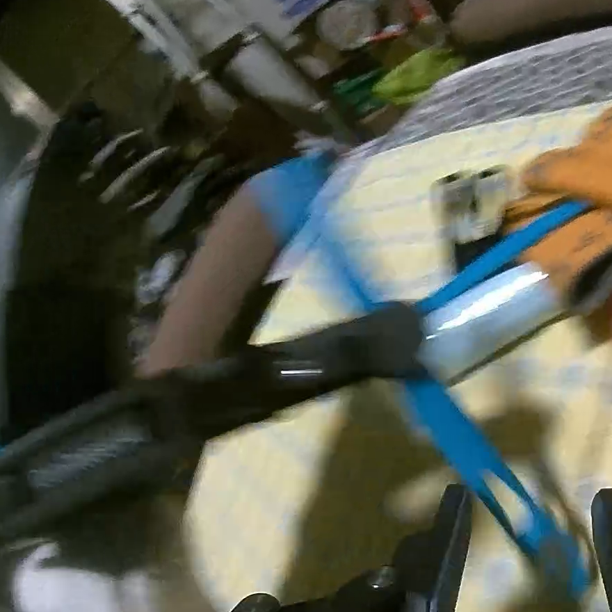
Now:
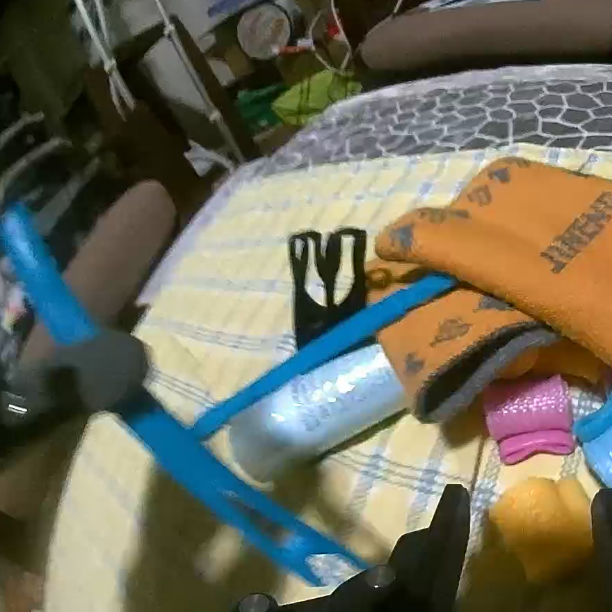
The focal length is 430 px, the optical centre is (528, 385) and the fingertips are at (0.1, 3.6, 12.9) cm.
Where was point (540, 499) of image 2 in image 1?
out of view
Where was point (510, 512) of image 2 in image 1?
out of view
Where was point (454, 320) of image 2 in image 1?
[589, 233]
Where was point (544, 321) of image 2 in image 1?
out of view
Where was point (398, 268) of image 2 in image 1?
[534, 203]
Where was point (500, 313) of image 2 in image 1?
out of view
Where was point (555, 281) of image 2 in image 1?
out of view
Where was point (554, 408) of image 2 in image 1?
out of view
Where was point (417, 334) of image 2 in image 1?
[559, 247]
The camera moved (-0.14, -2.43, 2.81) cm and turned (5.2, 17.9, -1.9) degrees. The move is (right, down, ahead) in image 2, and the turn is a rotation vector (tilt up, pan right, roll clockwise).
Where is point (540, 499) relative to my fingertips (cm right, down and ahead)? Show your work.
Match in image 1: out of view, so can't triangulate
Depth ≈ 13.8 cm
Right of the camera = (x - centre x) * depth / focal length = (540 - 528) * 13.8 / 430 = 0.4 cm
Down from the camera = (y - centre y) * depth / focal length = (499 - 385) * 13.8 / 430 = 3.7 cm
Offset = (right, down, depth) - fingertips = (0.4, 3.7, 13.8) - (0.1, 3.6, 12.9) = (0.3, 0.1, 0.9) cm
Between the fingers? maybe
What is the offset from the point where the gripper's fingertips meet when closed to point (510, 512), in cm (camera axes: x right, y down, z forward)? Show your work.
Match in image 1: out of view, so can't triangulate
Depth ≈ 13.8 cm
Right of the camera = (x - centre x) * depth / focal length = (510 - 528) * 13.8 / 430 = -0.6 cm
Down from the camera = (y - centre y) * depth / focal length = (512 - 385) * 13.8 / 430 = 4.1 cm
Offset = (right, down, depth) - fingertips = (-0.6, 4.1, 13.8) - (0.1, 3.6, 12.9) = (-0.7, 0.5, 0.9) cm
Between the fingers? maybe
